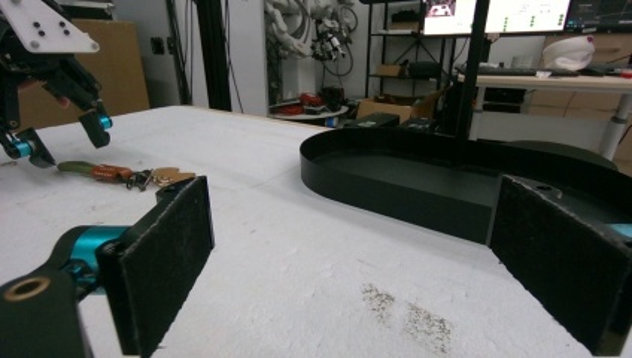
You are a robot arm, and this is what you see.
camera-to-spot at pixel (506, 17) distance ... 147 centimetres
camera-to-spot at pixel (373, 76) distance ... 340 centimetres
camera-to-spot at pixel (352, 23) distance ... 335 centimetres
